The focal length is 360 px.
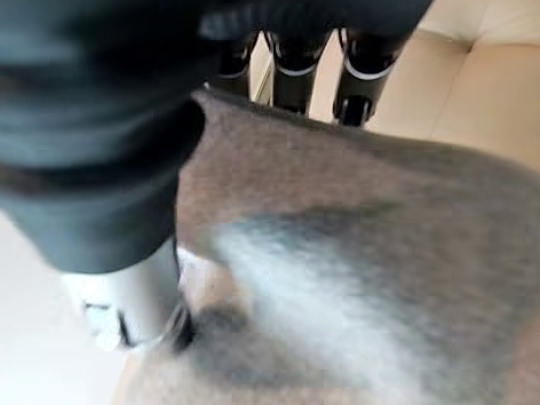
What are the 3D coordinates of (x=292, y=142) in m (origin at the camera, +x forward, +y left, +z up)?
(0.111, -0.006, 0.018)

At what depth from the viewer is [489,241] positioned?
3.73 inches

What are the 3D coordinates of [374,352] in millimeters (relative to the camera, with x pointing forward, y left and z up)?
(90, -25, -36)

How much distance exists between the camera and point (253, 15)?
0.07m

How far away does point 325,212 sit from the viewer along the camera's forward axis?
10.0cm

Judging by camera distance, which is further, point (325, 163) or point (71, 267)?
point (325, 163)

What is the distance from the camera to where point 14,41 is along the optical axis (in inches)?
1.56

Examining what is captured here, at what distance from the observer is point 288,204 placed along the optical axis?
0.333 feet

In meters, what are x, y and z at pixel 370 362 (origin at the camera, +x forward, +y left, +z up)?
(0.089, -0.023, -0.038)

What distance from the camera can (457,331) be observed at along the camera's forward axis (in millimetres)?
92

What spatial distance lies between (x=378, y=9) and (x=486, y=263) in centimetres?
6.3

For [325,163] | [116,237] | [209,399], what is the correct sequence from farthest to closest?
1. [325,163]
2. [209,399]
3. [116,237]

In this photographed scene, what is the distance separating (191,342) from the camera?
0.09 m

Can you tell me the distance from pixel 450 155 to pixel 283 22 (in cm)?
5.8

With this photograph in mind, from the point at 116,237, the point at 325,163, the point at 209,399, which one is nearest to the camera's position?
the point at 116,237

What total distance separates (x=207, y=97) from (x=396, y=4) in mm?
55

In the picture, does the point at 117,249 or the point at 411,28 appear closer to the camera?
the point at 117,249

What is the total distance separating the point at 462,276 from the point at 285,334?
0.149 ft

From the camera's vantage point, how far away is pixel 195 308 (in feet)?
0.31

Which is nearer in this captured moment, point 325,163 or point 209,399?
point 209,399

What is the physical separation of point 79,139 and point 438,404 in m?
0.09

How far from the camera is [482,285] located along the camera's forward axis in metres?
0.09
